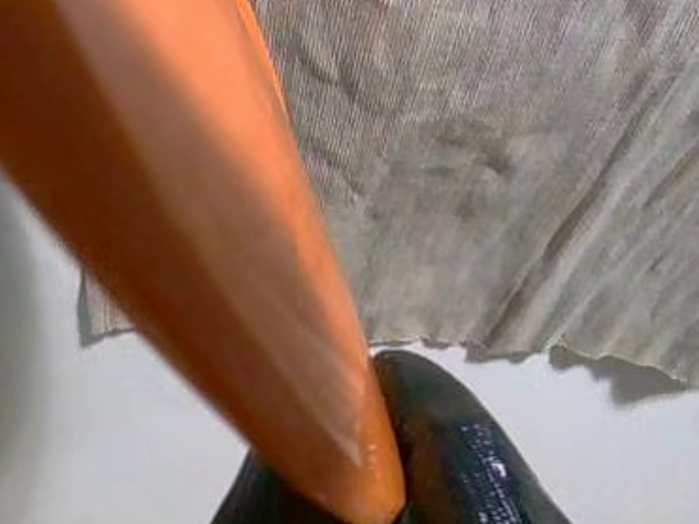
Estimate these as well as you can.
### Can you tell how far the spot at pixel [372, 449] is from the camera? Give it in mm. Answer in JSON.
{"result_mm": 69}

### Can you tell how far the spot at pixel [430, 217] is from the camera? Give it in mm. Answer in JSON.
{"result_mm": 298}

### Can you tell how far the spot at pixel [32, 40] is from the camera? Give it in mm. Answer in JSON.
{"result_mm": 55}

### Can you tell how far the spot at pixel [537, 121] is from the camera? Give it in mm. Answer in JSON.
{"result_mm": 268}

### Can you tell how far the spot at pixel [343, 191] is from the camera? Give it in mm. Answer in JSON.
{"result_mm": 282}

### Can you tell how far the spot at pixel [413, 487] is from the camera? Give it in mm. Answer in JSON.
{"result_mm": 70}

